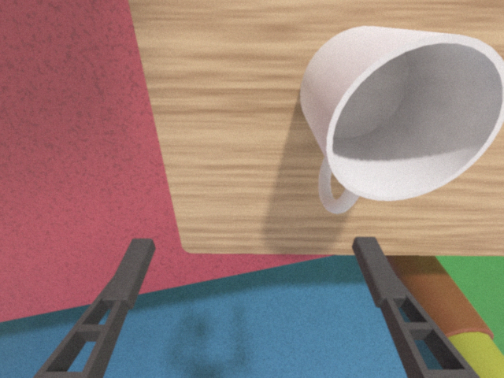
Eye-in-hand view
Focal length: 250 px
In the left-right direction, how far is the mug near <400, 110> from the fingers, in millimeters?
118 millimeters right
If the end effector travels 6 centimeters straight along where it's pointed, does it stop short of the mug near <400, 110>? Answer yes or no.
yes
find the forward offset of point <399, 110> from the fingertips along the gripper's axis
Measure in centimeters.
approx. 11.9 centimeters
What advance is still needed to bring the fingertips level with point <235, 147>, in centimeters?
approx. 12.8 centimeters
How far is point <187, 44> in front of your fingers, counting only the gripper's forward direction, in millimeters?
approx. 132 millimeters
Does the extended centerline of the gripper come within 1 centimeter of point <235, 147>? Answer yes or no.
no
